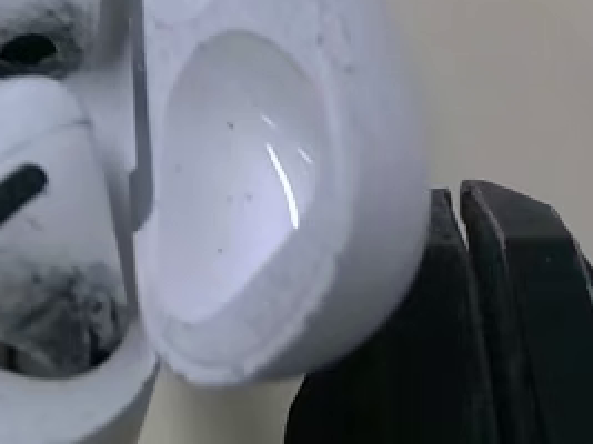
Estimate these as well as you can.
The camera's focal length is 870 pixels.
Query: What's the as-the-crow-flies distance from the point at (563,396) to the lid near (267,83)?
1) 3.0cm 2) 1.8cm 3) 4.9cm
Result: 1
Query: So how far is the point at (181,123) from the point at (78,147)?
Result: 0.7cm
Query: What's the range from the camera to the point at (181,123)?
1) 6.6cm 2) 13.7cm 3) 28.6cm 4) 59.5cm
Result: 1
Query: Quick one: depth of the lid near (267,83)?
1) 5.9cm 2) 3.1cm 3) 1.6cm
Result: 1
